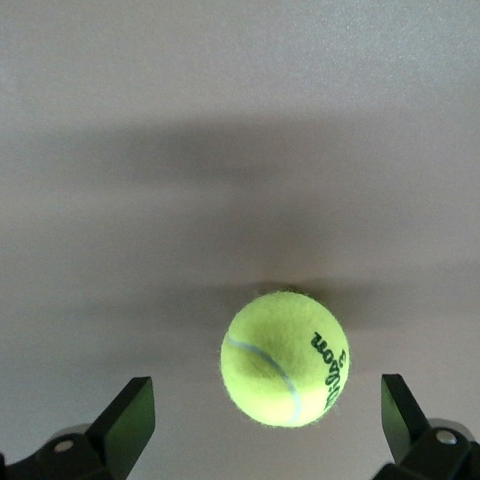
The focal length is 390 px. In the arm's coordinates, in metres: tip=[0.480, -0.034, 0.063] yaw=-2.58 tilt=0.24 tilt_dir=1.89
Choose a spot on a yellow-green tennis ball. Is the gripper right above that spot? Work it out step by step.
Yellow-green tennis ball: pixel (285, 345)
Going straight down, the gripper lands at: (272, 356)
Error right in the picture ≈ 0.007 m
Error up in the picture ≈ 0.003 m
Picture right, in the arm's axes = (cos(yaw), sin(yaw)) = (cos(-2.58), sin(-2.58)) = (-0.846, -0.533)
Picture up, in the arm's axes = (-sin(yaw), cos(yaw)) = (0.533, -0.846)
Move = error right × picture right + error up × picture up = 0.007 × (-0.846, -0.533) + 0.003 × (0.533, -0.846) = (-0.004, -0.006) m
Goal = tip + move = (0.480, -0.034) + (-0.004, -0.006) = (0.476, -0.040) m
Length of the move = √((-0.004)² + (-0.006)²) = 0.007 m
Lined up (within 0.02 m)? 0.007 < 0.02, so yes
